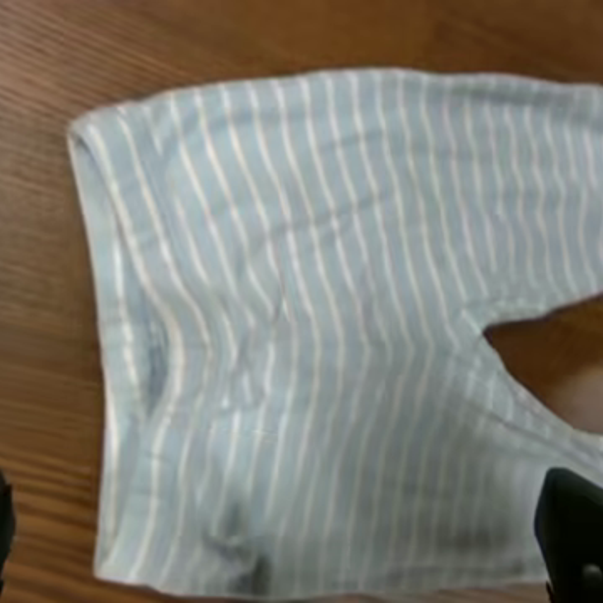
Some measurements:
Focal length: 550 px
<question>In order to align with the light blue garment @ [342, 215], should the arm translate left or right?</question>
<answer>Right</answer>
